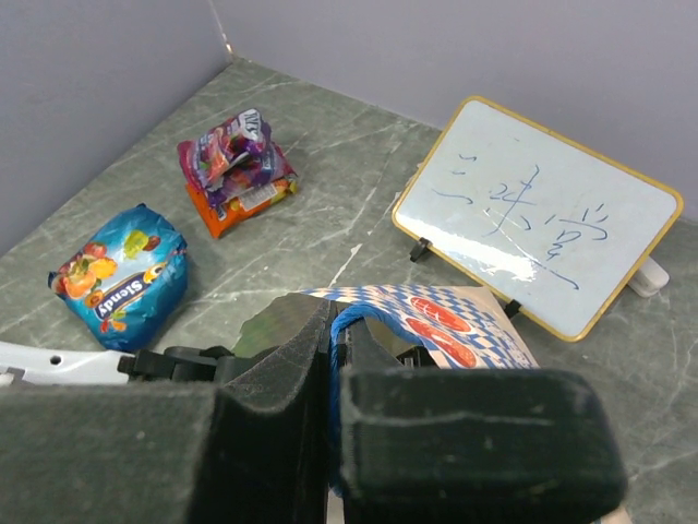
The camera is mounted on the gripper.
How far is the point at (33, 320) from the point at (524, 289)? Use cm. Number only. 70.0
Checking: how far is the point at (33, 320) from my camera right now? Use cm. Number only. 63.1
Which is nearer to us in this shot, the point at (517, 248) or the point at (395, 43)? point at (517, 248)
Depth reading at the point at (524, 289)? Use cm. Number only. 53.9
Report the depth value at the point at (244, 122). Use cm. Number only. 63.1
